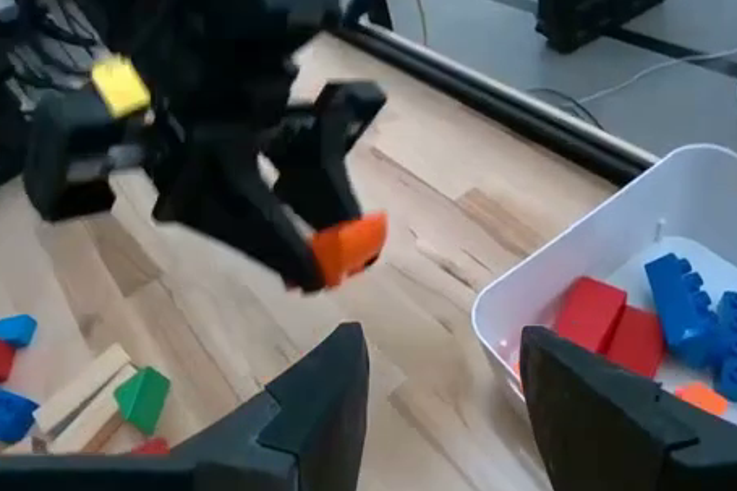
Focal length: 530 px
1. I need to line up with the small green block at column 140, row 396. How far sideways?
Best guess: 0.191 m to the left.
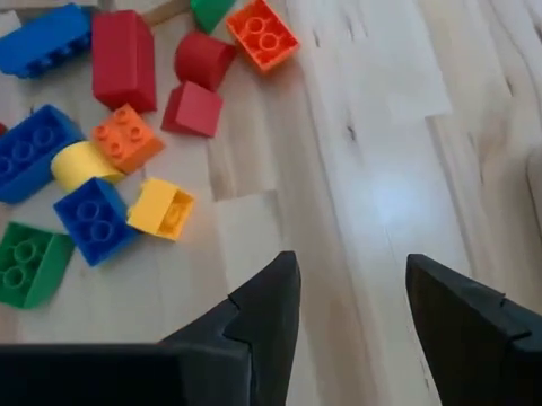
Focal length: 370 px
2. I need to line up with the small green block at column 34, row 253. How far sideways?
Best guess: 0.186 m to the left.
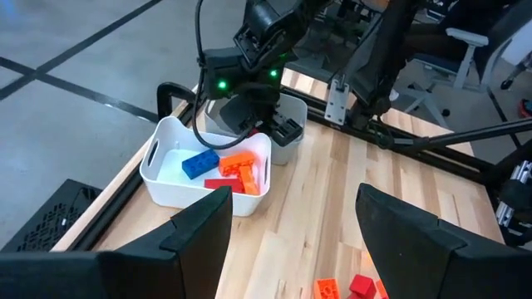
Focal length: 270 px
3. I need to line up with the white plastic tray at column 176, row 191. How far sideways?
Best guess: 0.151 m to the left.
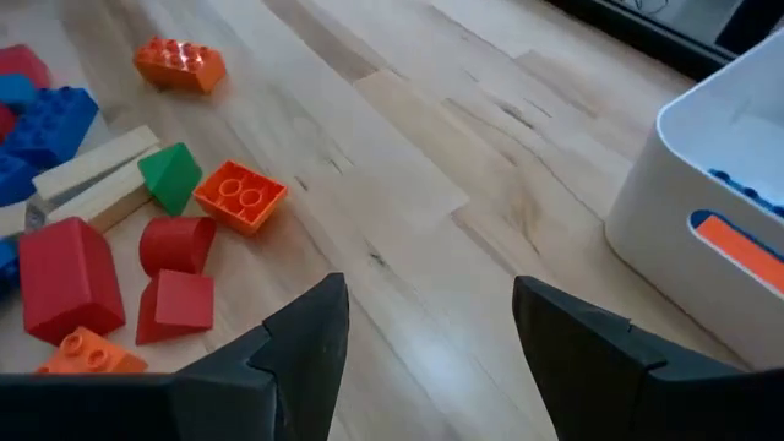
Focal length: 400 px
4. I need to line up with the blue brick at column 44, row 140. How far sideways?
Best guess: 0.247 m to the left.
